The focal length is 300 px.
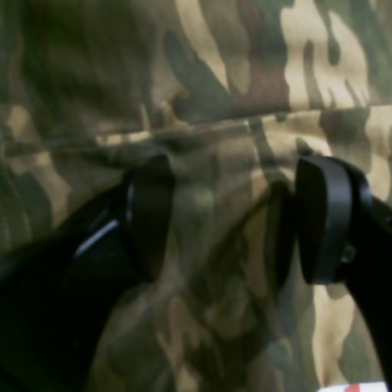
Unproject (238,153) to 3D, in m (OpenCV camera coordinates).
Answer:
(0.016, -0.016, 0.110)

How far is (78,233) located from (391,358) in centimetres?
8.3

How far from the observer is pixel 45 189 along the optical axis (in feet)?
0.396

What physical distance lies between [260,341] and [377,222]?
78mm

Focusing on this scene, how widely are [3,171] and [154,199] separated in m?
0.063

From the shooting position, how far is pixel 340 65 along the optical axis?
4.58 inches

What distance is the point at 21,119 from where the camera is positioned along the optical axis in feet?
0.400

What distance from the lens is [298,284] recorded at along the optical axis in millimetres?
119

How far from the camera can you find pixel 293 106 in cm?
11.7

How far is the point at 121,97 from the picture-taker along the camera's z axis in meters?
0.119

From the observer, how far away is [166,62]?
0.117m

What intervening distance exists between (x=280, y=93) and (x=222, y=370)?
0.120 metres

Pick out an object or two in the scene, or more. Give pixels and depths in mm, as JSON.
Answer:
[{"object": "shirt", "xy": [376, 81], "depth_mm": 117}]

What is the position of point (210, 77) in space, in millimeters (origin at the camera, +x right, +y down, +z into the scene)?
(6, -47, 118)

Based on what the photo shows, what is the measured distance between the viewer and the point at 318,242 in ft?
0.256
